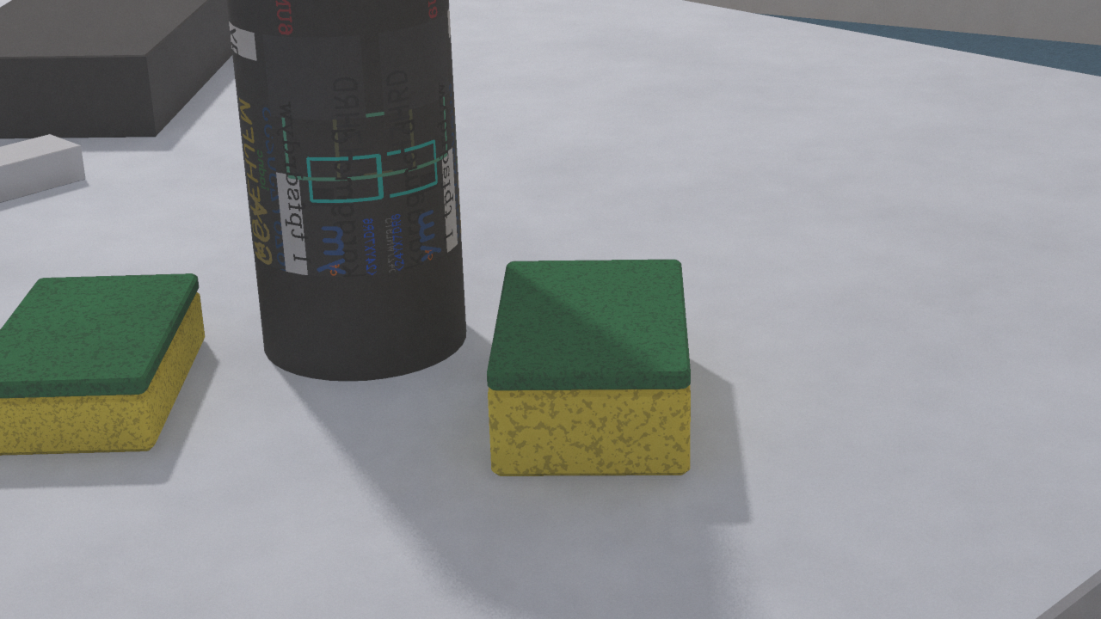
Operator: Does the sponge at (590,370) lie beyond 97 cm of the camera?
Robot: Nope.
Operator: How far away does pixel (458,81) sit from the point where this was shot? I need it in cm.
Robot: ~95.7 cm.
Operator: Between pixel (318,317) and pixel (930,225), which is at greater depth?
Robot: Pixel (930,225).
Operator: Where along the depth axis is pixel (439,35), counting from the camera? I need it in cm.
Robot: ~56.1 cm.
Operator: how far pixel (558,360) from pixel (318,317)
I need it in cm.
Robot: ~10.9 cm.
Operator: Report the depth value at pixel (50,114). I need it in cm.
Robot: ~86.8 cm.
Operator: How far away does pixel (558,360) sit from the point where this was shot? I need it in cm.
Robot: ~50.9 cm.
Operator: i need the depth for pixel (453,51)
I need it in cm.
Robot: ~102.4 cm.
